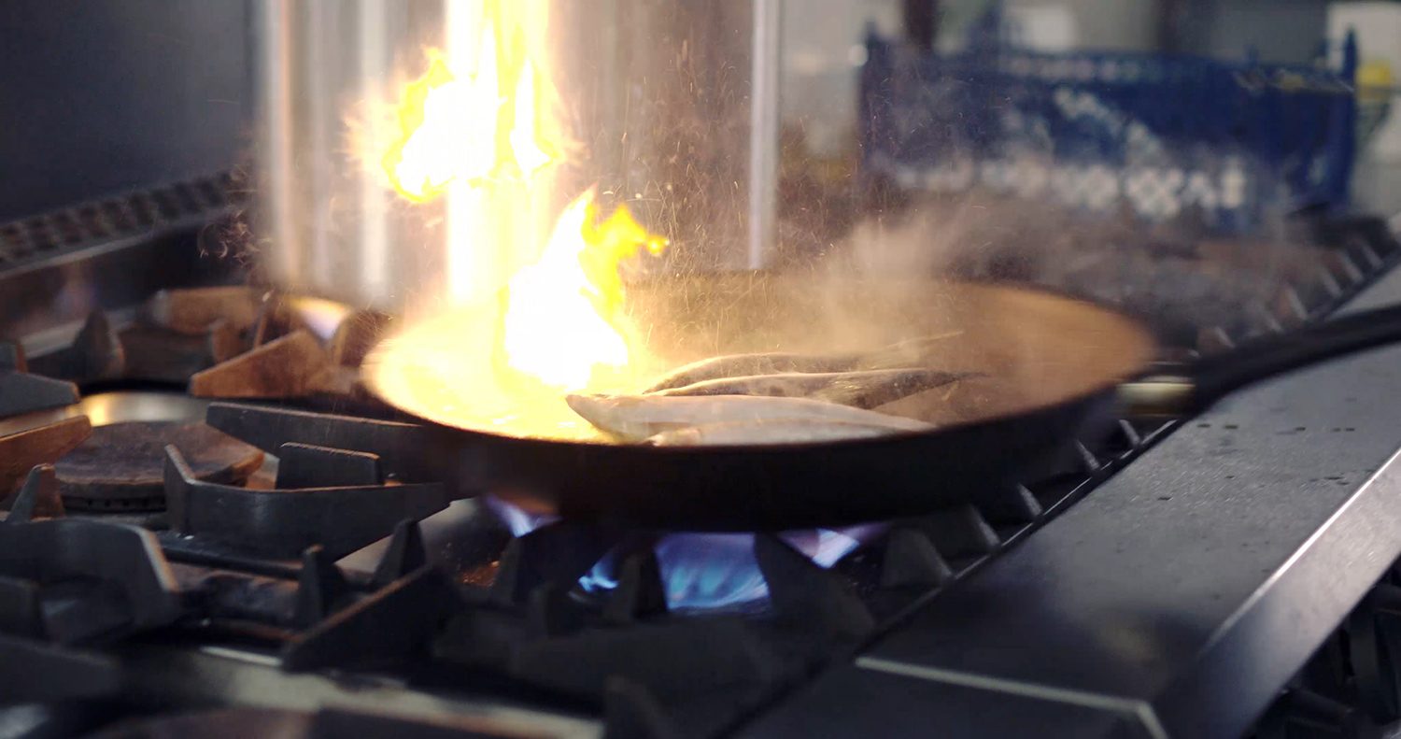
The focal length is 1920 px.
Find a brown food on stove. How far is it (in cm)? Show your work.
Position in the image: (716, 411)
Edge pixels: (571, 405), (929, 425)
Apparent size = √((929 − 571)² + (425 − 405)²) = 359 px
True size ≈ 11.5 cm
Distance from the camera = focal length × true size / apparent size = 1920 × 11.5 / 359 = 61.5 cm
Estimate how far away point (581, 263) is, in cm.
75.1
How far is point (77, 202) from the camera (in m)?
0.849
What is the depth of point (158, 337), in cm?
80.0
